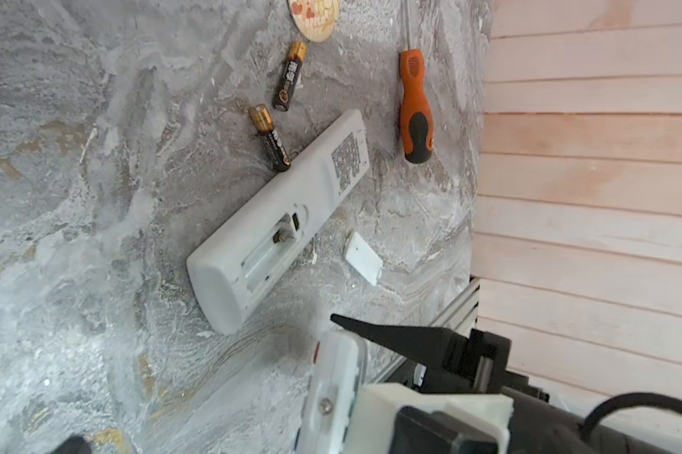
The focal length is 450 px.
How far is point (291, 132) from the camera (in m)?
0.300
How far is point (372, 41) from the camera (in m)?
0.382
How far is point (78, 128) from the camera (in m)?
0.181
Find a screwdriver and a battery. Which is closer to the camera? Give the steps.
Screwdriver: pixel (414, 111), depth ≈ 42.8 cm
Battery: pixel (294, 63), depth ≈ 28.0 cm
Compare the depths: 28.0 < 42.8
Answer: battery
